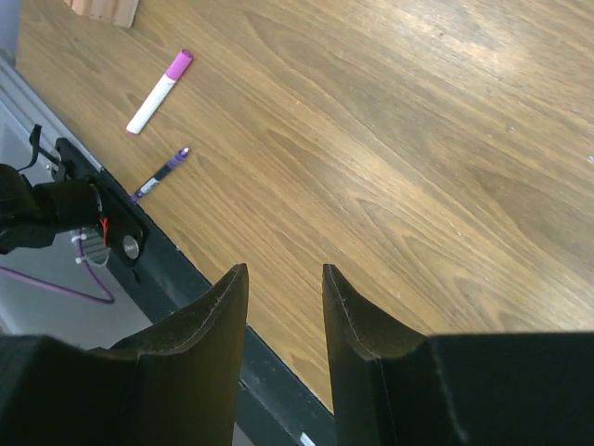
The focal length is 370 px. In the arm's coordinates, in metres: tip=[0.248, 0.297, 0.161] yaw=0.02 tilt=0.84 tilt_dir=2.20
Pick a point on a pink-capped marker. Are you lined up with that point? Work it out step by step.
Pink-capped marker: at (184, 58)
Spot straight below the gripper: (396, 215)
Error right in the picture ~ -0.199 m
Error up in the picture ~ 0.131 m
Picture right, in the arm's axes = (cos(yaw), sin(yaw)) = (cos(0.02), sin(0.02)) = (1.000, 0.020)
Picture up, in the arm's axes = (-sin(yaw), cos(yaw)) = (-0.020, 1.000)
Move = error right * picture right + error up * picture up = -0.199 * (1.000, 0.020) + 0.131 * (-0.020, 1.000) = (-0.202, 0.127) m
Goal = tip + move = (0.248, 0.297) + (-0.202, 0.127) = (0.046, 0.424) m
Distance to move = sqrt((-0.202)**2 + 0.127**2) = 0.239 m
Lined up (within 0.02 m)? 0.239 >= 0.02, so no
